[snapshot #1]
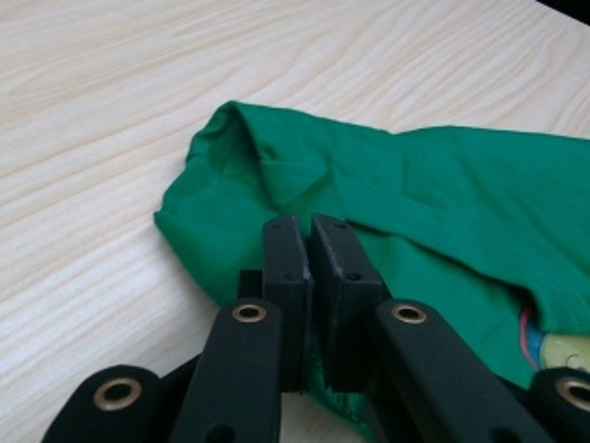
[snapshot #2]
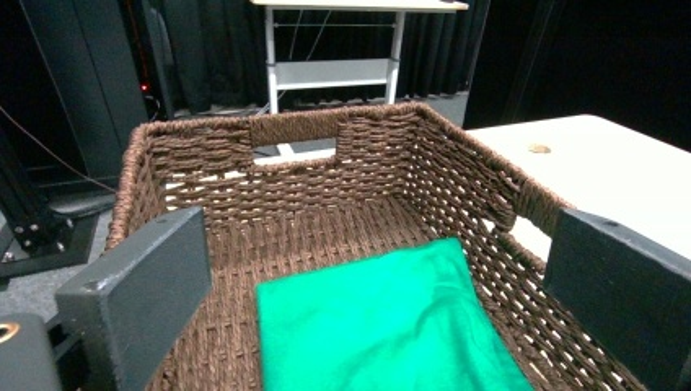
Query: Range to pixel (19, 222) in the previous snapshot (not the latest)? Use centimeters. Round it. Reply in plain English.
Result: The range from the camera to pixel (19, 222) in the previous snapshot (not the latest) is 15 cm.
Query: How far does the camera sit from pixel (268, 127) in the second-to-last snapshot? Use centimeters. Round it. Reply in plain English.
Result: The range from the camera to pixel (268, 127) in the second-to-last snapshot is 18 cm.
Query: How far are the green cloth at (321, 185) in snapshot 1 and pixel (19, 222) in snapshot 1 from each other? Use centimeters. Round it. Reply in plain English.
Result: The actual distance between the green cloth at (321, 185) in snapshot 1 and pixel (19, 222) in snapshot 1 is close to 12 cm.
